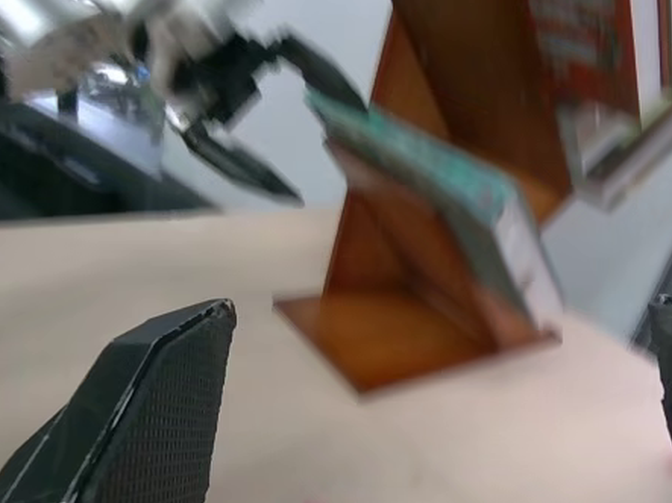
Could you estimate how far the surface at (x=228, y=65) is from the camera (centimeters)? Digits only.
38

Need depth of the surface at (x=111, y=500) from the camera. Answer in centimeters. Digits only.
6

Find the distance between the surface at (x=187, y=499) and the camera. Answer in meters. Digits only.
0.08

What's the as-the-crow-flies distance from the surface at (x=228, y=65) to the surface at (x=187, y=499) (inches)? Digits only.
13

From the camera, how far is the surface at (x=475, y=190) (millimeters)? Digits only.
369

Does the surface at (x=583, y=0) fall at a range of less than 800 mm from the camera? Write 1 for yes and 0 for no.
1

